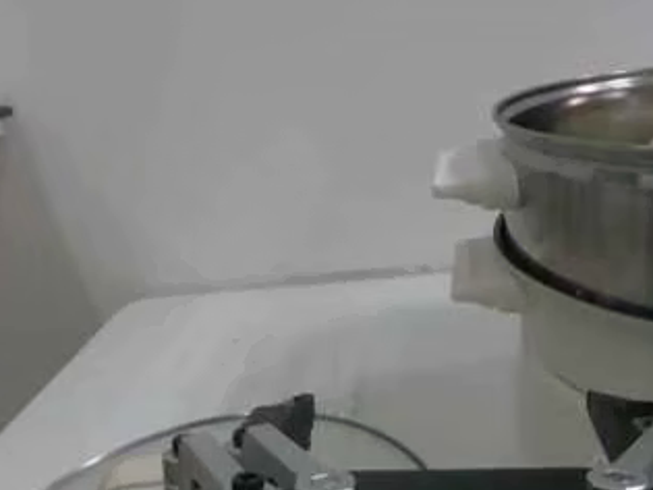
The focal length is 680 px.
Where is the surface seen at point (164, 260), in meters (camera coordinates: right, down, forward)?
(-0.174, 0.017, 0.776)

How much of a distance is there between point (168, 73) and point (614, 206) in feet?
1.772

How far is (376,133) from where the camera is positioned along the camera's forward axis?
2.304ft

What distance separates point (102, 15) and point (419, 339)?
17.33 inches

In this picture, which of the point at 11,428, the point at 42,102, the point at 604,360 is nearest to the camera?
the point at 604,360

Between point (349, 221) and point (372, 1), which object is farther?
point (349, 221)

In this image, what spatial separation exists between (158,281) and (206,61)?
0.247m

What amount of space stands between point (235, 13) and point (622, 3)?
37.7cm

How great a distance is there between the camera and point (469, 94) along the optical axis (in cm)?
67.6

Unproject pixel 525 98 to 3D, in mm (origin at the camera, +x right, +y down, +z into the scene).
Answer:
(128, -93, 423)

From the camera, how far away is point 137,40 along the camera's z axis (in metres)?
0.701

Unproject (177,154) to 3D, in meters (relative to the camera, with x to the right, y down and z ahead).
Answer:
(-0.152, -0.094, 0.735)

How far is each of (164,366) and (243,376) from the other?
82mm

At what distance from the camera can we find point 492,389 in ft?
1.666

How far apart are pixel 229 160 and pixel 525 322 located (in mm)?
438

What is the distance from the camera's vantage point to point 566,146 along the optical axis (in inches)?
11.12

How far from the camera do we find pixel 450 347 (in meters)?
0.577

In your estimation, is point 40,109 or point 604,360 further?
point 40,109

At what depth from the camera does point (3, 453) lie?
1.762ft

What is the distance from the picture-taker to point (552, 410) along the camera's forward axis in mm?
355

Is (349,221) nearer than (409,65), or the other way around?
(409,65)

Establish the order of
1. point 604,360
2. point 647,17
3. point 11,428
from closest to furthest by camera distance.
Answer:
point 604,360 < point 11,428 < point 647,17

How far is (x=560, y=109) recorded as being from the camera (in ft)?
1.421
